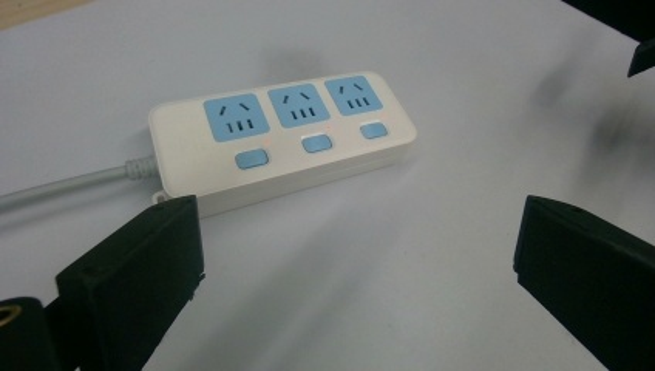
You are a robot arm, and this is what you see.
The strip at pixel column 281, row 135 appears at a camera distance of 0.210 m.
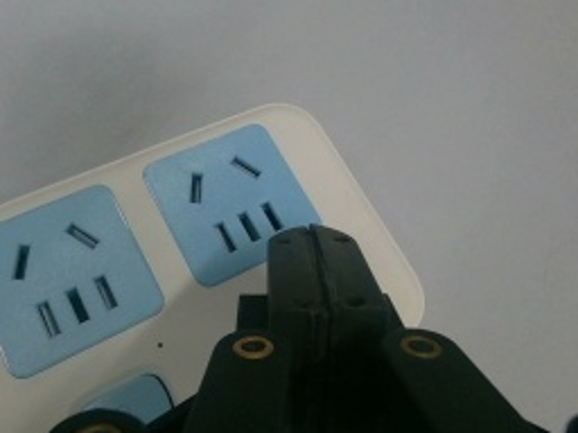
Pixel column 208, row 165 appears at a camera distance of 0.121 m.
